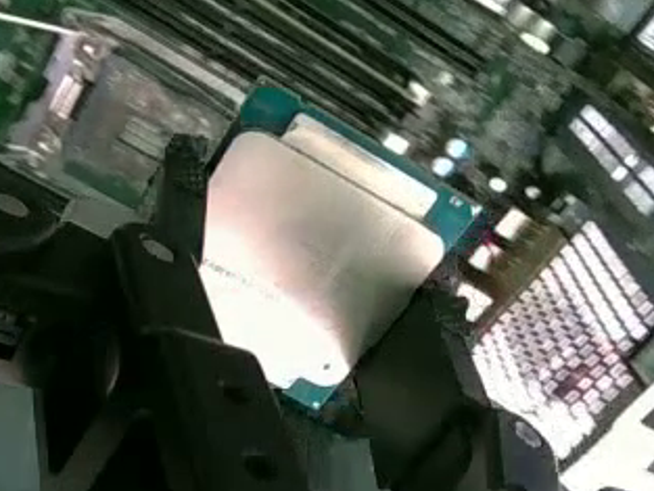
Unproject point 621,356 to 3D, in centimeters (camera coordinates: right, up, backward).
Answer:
(9.2, -3.5, -27.0)

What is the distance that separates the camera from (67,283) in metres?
0.101

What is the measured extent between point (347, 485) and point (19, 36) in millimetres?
229

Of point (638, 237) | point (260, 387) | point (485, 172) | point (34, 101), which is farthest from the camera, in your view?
point (485, 172)

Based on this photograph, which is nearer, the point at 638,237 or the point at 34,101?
the point at 638,237

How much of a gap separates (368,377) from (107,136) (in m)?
0.232

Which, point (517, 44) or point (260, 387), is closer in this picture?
point (260, 387)

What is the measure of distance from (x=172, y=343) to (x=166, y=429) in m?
0.011

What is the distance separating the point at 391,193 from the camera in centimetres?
14.4

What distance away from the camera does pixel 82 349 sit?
10.3 cm

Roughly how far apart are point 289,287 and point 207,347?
0.058 meters

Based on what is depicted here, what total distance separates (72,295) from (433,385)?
0.062 metres

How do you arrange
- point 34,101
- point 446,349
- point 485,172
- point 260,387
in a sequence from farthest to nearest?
point 485,172, point 34,101, point 446,349, point 260,387

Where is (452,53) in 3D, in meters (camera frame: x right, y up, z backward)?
(0.049, 0.075, -0.343)

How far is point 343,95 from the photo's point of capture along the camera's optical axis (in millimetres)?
347

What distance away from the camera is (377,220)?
14.3cm

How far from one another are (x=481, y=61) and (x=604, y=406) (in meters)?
0.151

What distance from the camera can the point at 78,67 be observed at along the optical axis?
0.331 meters

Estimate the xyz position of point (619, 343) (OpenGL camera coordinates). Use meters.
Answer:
(0.095, -0.032, -0.280)

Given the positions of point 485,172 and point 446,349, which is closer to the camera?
point 446,349

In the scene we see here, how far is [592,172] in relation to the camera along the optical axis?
1.037 ft

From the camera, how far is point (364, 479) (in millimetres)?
347

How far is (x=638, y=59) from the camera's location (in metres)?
0.330
